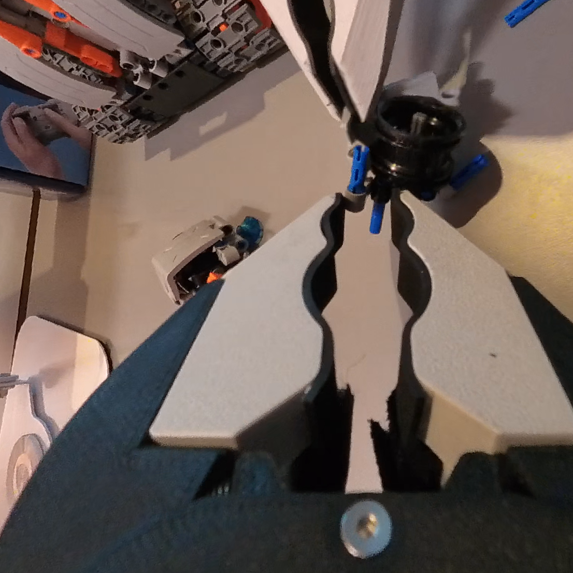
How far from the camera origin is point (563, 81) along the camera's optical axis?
4.86 inches

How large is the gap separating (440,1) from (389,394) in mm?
168

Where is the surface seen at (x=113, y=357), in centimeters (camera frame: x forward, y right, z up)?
(32.8, -11.3, -4.6)

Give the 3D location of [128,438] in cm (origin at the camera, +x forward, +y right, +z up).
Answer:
(7.2, -2.2, -2.2)

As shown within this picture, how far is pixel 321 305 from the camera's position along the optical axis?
0.352ft

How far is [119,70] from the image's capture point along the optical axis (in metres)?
0.249

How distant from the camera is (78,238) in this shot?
1.258 ft

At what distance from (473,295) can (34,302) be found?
0.431 m

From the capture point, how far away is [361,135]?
135mm

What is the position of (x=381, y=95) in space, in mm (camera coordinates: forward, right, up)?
(131, 33, 65)

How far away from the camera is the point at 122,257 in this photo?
33.1 cm

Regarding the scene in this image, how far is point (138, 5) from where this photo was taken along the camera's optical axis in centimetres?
20.3

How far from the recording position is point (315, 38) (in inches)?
4.83

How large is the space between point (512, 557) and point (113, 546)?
47 millimetres

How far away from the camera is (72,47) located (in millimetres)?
229
